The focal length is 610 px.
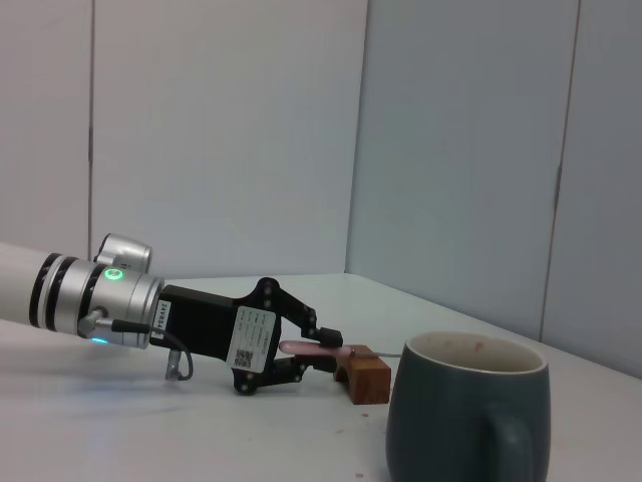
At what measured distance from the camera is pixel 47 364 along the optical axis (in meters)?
0.513

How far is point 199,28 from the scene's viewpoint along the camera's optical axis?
850 millimetres

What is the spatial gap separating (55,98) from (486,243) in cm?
58.1

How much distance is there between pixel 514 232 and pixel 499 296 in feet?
0.273

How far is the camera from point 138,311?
439 millimetres

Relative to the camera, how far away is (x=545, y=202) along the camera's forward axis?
0.694 m

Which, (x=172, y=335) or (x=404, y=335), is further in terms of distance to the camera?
(x=404, y=335)

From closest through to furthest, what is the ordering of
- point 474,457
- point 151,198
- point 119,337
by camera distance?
point 474,457 < point 119,337 < point 151,198

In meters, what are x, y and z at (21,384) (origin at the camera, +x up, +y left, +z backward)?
(-0.108, 0.234, -0.468)

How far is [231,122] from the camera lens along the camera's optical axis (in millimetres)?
892

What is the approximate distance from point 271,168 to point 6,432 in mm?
602

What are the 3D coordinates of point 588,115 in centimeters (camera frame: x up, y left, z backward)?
(13.3, -27.4, -64.5)

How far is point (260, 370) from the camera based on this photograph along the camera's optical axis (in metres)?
0.462

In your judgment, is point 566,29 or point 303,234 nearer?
point 566,29

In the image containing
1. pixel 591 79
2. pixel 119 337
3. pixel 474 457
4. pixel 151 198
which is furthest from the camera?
pixel 151 198

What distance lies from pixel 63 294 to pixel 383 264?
58.4 cm

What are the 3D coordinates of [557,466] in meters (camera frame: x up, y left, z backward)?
(-0.148, -0.152, -0.405)

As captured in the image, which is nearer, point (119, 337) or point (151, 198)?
point (119, 337)

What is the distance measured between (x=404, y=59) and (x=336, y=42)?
0.122 m

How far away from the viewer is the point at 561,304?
680 millimetres

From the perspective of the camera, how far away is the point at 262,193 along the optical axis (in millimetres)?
934

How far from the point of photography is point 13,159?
30.72 inches

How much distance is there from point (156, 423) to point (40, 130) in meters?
0.520
